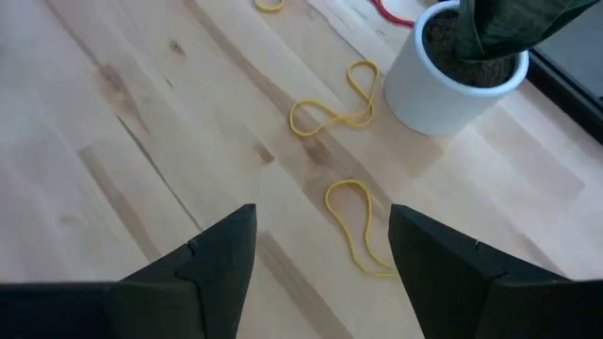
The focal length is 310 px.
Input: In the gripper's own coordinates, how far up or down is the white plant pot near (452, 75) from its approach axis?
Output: Move the gripper 40 millimetres up.
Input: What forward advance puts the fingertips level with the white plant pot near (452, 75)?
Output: About 152 millimetres along the axis.
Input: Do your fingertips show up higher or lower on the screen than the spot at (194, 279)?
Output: In the shot, the fingertips appear higher than the spot at (194, 279).
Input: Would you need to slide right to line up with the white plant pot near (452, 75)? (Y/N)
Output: Y
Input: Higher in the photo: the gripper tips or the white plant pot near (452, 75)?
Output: The white plant pot near (452, 75) is higher in the photo.
